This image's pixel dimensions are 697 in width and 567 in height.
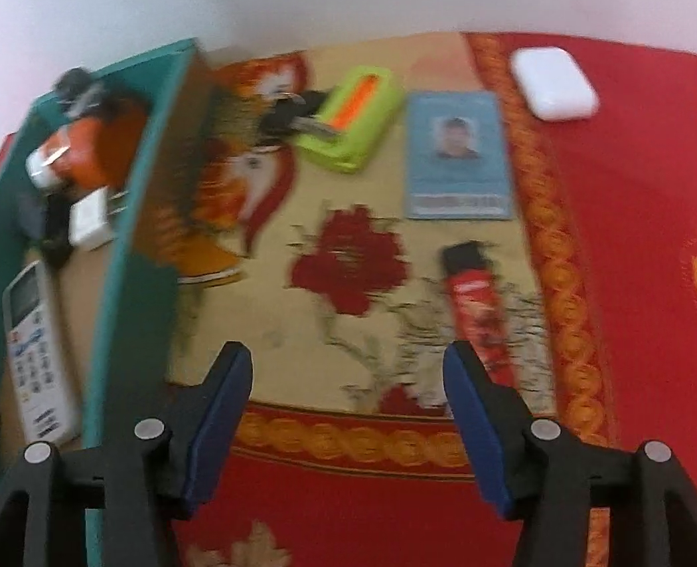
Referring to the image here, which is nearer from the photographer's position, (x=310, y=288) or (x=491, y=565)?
(x=491, y=565)

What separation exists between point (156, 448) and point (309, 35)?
11.16 inches

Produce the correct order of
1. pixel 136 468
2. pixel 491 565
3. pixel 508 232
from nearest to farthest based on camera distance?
pixel 136 468, pixel 491 565, pixel 508 232

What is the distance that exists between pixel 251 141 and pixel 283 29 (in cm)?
9.3

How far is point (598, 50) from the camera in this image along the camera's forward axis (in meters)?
0.230

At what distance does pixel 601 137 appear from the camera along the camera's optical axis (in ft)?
0.688

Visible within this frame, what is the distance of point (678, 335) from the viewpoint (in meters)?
0.166

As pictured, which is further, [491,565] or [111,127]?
[111,127]

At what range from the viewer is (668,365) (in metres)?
0.163

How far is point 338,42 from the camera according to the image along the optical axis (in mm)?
262

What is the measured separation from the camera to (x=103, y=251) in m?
0.243

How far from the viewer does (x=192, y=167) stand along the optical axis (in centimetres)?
23.3

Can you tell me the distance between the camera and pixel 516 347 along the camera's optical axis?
0.579ft

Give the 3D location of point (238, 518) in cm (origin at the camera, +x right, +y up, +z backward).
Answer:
(-5.5, -12.2, -17.8)

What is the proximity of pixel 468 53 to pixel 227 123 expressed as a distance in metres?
0.178

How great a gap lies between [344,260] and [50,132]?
0.978ft

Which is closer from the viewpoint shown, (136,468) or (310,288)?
(136,468)

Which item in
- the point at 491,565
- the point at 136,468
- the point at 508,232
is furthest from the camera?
the point at 508,232

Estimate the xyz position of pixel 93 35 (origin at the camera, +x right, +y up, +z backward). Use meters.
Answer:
(-0.212, 0.196, -0.239)

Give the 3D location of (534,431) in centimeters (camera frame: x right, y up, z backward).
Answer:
(3.9, -3.2, -7.6)

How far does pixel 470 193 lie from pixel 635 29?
0.702 ft

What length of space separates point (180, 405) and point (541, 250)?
0.178 metres

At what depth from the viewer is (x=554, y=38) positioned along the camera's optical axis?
0.236 meters
